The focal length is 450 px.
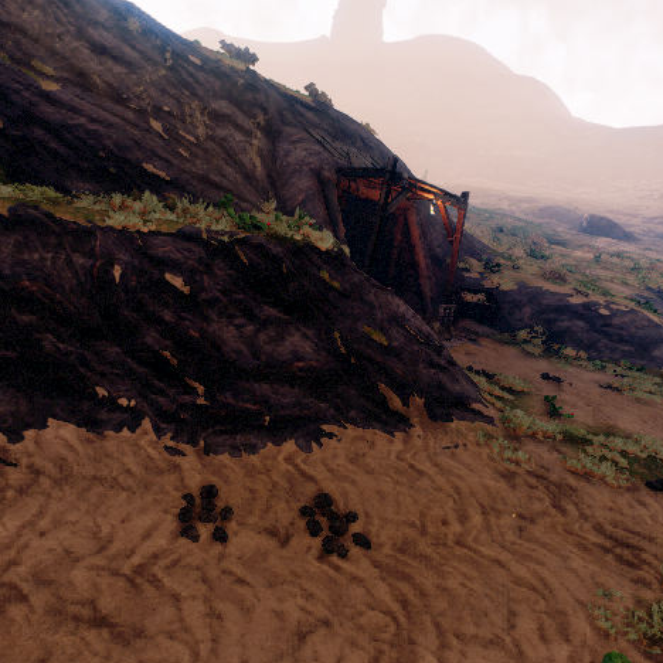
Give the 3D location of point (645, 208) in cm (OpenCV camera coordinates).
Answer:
(5143, -2002, 7217)

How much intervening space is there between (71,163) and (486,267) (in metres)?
16.1

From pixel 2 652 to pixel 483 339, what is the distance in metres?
15.0

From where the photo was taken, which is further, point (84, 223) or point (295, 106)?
point (295, 106)

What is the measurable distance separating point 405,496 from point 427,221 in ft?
55.0

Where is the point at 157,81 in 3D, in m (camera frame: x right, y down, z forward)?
(-4.52, -6.56, 12.23)

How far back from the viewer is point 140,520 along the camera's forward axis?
3.72 metres

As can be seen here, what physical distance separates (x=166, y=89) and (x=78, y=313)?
9346 millimetres

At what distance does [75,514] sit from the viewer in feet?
11.8

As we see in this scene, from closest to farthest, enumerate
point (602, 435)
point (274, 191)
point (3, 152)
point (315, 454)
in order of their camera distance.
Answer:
point (315, 454) < point (3, 152) < point (602, 435) < point (274, 191)

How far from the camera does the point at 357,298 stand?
7.82 metres

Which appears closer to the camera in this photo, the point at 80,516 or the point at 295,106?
the point at 80,516

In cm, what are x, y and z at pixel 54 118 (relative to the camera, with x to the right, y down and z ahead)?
(-506, -391, 863)

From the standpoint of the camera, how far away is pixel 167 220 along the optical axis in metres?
6.93

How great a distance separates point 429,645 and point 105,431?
11.2ft

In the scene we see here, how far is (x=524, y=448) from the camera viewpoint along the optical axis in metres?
6.74

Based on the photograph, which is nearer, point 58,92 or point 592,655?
point 592,655

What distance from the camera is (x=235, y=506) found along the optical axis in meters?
4.20

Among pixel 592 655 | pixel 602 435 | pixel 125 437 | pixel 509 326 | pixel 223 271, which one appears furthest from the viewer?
pixel 509 326

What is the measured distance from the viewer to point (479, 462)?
19.2ft

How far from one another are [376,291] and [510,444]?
3.55 m

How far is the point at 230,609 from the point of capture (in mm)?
3169

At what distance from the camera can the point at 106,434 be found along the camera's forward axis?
14.7ft
